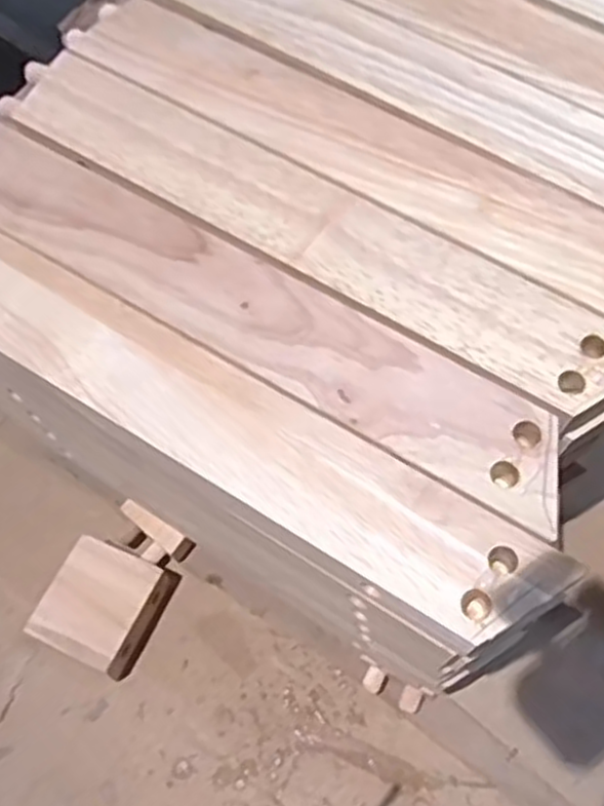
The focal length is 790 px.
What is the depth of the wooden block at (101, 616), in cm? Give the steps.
Edge pixels: (128, 550), (71, 658)
True span ~ 7.0 cm
Span in the image = sqrt((128 - 71)**2 + (658 - 550)**2) = 122 px
Distance from the camera = focal length * true span / span in the image = 790 * 7.0 / 122 = 45.3 cm
